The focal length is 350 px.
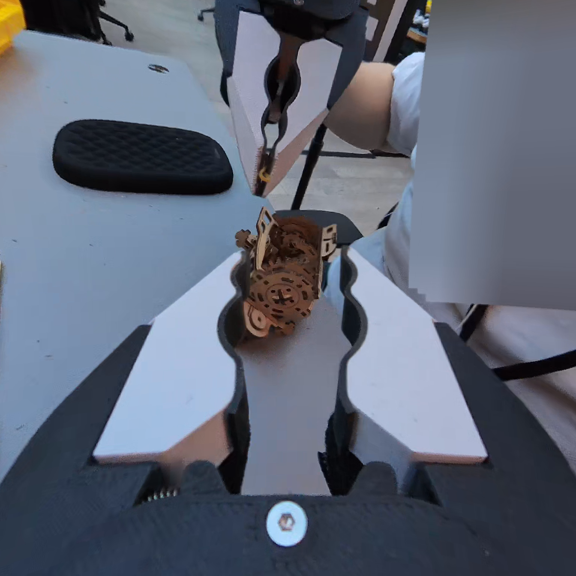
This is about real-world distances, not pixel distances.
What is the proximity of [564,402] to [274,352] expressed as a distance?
0.226 meters

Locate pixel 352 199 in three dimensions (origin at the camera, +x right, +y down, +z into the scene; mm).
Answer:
(377, -523, 2005)

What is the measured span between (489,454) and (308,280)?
7.02 inches

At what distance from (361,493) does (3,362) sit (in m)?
0.247

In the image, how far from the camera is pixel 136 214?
0.341m

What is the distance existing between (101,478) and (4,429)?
0.611ft

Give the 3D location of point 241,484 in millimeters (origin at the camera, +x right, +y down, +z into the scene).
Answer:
(-27, 116, 206)

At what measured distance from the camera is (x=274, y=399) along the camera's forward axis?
0.249m

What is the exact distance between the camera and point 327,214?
2.191ft

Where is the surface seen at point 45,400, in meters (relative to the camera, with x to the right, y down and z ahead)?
(-0.143, 0.066, 0.210)

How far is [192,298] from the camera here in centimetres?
10.5

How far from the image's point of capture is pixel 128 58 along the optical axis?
2.016 feet

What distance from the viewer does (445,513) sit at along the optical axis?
0.051 meters

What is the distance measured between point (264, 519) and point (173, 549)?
0.013m

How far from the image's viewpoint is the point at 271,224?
0.227 metres

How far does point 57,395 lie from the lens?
8.38 inches

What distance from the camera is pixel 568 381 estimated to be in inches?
9.93

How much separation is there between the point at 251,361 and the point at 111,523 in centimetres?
21.4
